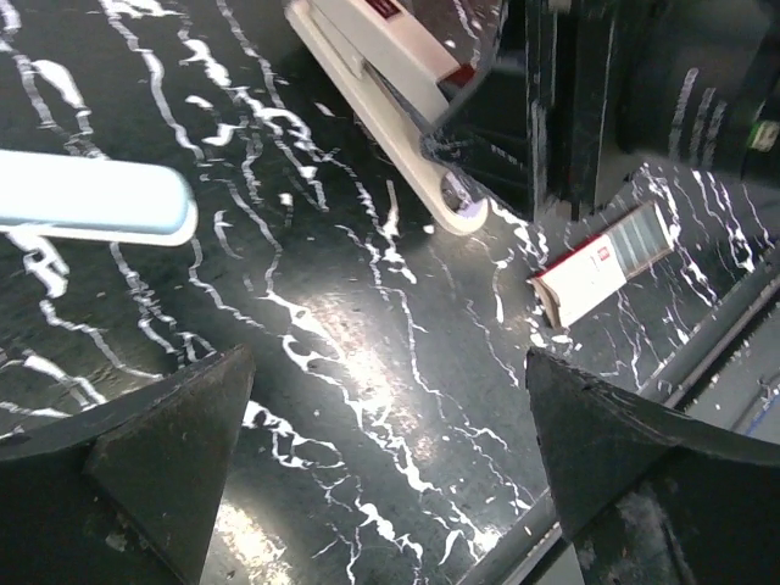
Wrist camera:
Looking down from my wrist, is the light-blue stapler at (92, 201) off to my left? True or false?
True
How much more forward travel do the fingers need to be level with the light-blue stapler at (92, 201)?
In the gripper's forward direction, the gap from the tips to the light-blue stapler at (92, 201) measures 0.073 m.
